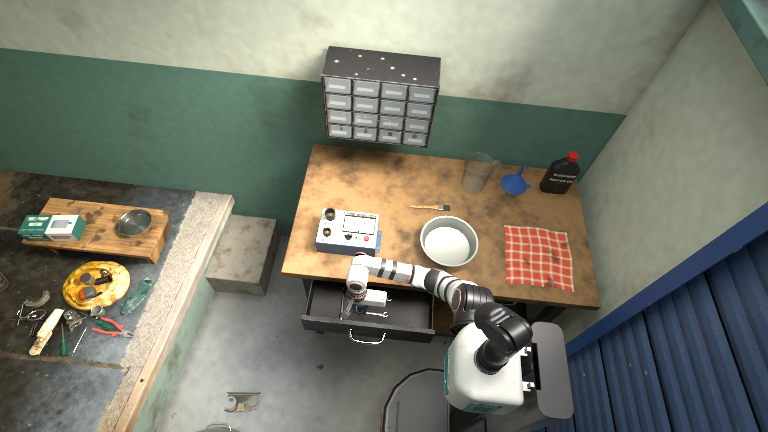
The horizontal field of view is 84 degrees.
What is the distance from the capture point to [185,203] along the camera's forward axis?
2316 millimetres

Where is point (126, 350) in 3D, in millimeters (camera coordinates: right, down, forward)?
(-1141, 596, 1881)

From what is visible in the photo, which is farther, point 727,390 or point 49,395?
point 49,395

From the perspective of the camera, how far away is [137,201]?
7.568 feet

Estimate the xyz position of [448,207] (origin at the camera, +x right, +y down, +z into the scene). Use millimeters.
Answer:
(269, -36, 1773)

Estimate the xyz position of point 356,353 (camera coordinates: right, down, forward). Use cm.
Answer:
(-15.0, 75.1, 232.0)

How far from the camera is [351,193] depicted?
1796 mm

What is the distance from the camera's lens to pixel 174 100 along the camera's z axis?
5.911ft

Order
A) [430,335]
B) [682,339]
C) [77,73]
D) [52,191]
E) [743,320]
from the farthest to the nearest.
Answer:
[52,191] → [77,73] → [430,335] → [682,339] → [743,320]

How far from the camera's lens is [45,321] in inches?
74.07

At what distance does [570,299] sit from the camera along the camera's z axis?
5.200ft

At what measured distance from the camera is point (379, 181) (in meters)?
1.839

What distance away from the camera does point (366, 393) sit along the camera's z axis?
221.1 cm

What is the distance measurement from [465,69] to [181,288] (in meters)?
1.631

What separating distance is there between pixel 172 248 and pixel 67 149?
732 millimetres

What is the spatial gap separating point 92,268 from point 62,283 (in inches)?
5.42

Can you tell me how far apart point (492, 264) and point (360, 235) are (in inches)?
20.67

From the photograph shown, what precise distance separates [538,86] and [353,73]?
68.8 centimetres

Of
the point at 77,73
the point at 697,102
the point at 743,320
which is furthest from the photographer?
the point at 77,73

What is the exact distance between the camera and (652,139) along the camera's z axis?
4.789 feet

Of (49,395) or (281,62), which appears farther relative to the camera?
(49,395)

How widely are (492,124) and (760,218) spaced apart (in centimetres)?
98.8

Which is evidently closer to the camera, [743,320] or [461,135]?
[743,320]
